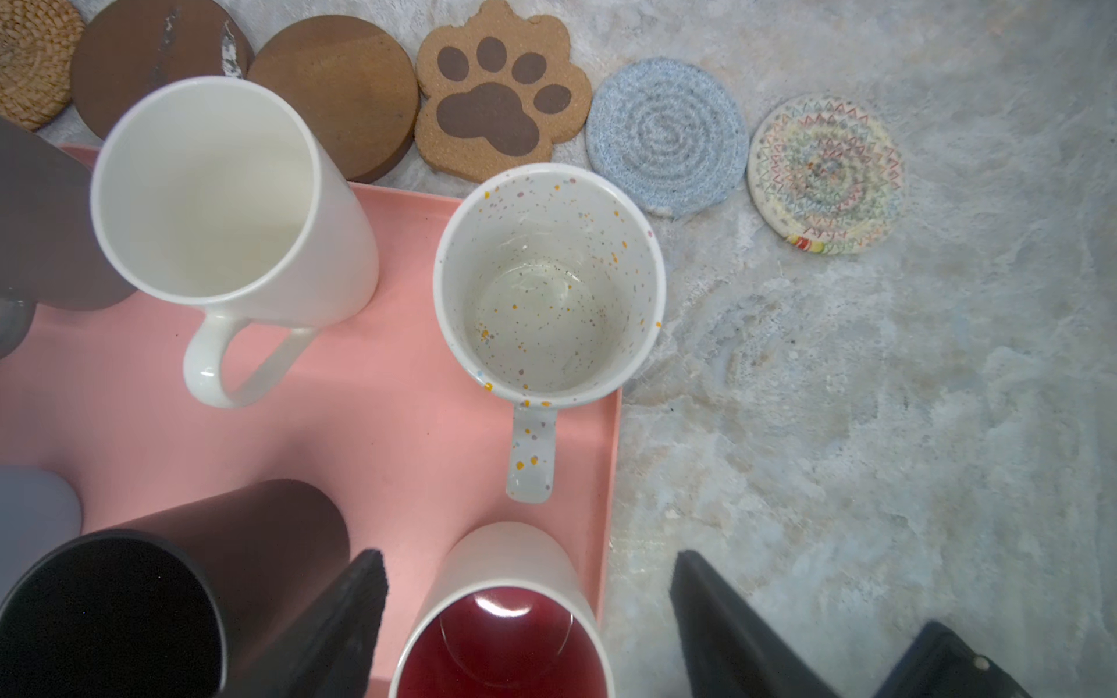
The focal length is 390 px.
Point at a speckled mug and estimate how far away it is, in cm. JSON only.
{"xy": [548, 263], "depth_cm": 24.0}
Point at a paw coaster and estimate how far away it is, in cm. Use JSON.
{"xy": [502, 83], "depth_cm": 25.9}
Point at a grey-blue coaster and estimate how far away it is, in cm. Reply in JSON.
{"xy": [665, 124], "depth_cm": 25.9}
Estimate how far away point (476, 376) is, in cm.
14.5
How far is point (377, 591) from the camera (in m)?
0.089
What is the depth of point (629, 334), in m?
0.168
